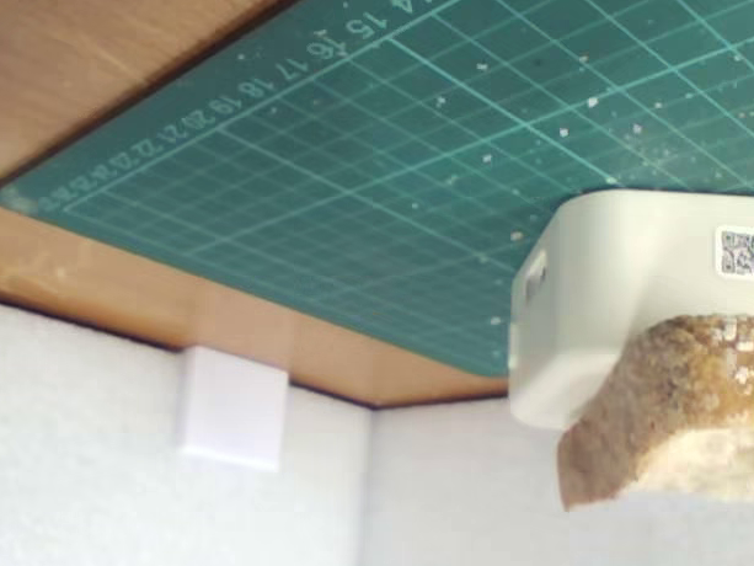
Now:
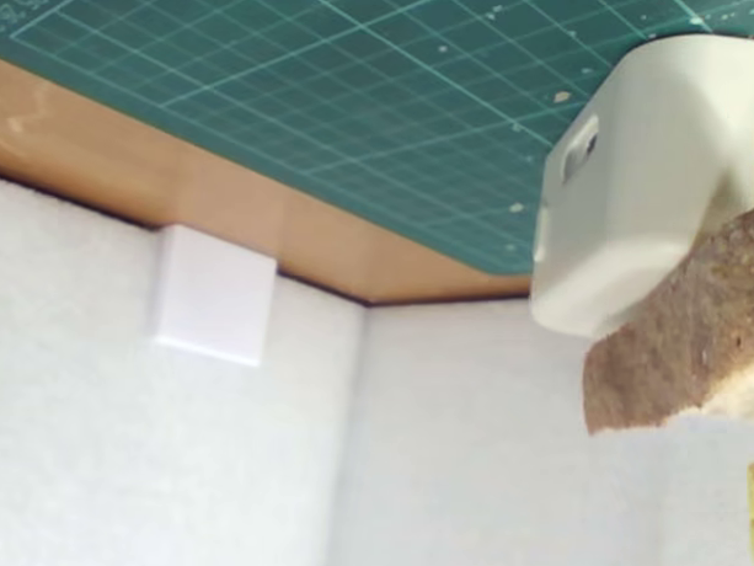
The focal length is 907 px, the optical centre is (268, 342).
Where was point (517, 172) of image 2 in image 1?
[490, 293]
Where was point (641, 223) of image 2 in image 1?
[582, 336]
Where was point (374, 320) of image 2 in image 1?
[381, 422]
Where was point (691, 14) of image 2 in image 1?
[606, 176]
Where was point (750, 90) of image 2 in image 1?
[659, 230]
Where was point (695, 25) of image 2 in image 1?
[611, 183]
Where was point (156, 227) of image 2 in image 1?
[179, 349]
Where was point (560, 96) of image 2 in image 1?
[515, 235]
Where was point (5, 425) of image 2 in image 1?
[52, 534]
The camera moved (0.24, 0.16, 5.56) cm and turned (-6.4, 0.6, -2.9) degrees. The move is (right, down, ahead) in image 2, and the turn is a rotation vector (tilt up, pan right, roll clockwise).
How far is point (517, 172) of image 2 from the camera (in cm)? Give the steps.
Match in image 1: (490, 293)
Lens distortion: small
Corrected for the turn = (490, 293) rotated by (6.4, -0.6, 2.9) degrees = (487, 202)
Parallax in x = 487 - 517 = -30 px
Pixels from centre = 487 - 268 = 219 px
Depth = (focal length · move right - pixels from centre · move ahead) / parallax = (907 · 0.24 - 219 · 5.56) / (-30) = (217.68 - 1217.64) / (-30) = -999.96 / (-30) = 33.3 cm
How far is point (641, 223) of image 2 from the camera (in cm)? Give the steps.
Match in image 1: (582, 336)
Lens distortion: small
Corrected for the turn = (582, 336) rotated by (6.4, -0.6, 2.9) degrees = (576, 250)
Parallax in x = 576 - 641 = -65 px
Pixels from centre = 576 - 268 = 308 px
Depth = (focal length · move right - pixels from centre · move ahead) / parallax = (907 · 0.24 - 308 · 5.56) / (-65) = (217.68 - 1712.48) / (-65) = -1494.8 / (-65) = 23.0 cm
